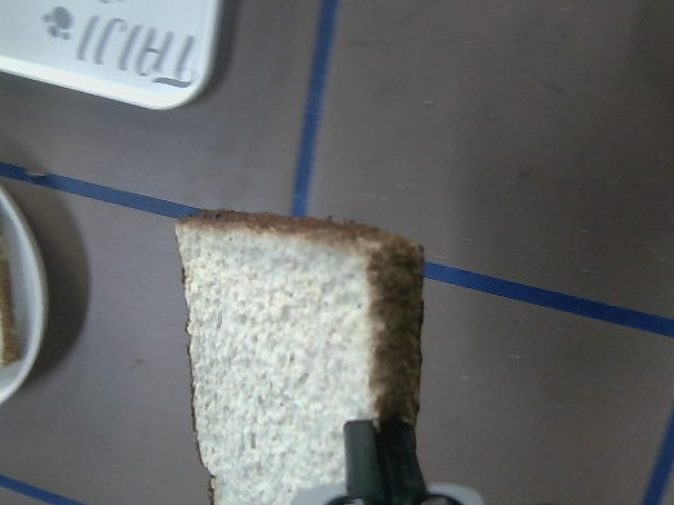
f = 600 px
Relative to the camera, the point at <470, 341> sits at a depth of 357 mm.
Relative to the camera, the point at <466, 70> sits at a depth of 327 mm.
Relative to the camera, the point at <176, 74> sits at a depth of 361 mm.
Relative to the camera, the point at <533, 10> sits at a depth of 314 mm.
Relative to the camera, the point at <655, 472> sits at a depth of 349 mm.
Relative to the camera, the point at <264, 178> sits at a depth of 365 mm.
